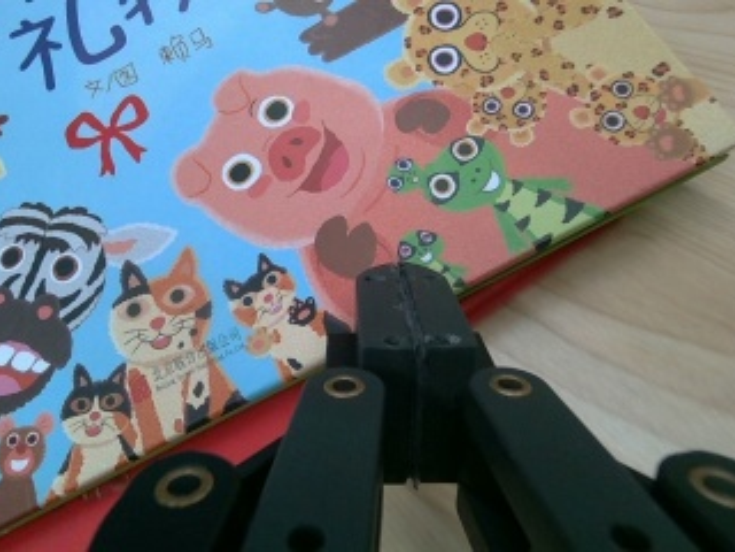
Seen from the camera, the point at (x=426, y=461) lies at a depth of 0.075 meters.
The point at (x=205, y=290) sits 0.111 meters from the camera.
Seen from the camera, the point at (x=563, y=320) lies at a depth of 0.122 meters.
Given the point at (x=556, y=525) and the point at (x=152, y=399), the farther one from the lens is the point at (x=152, y=399).
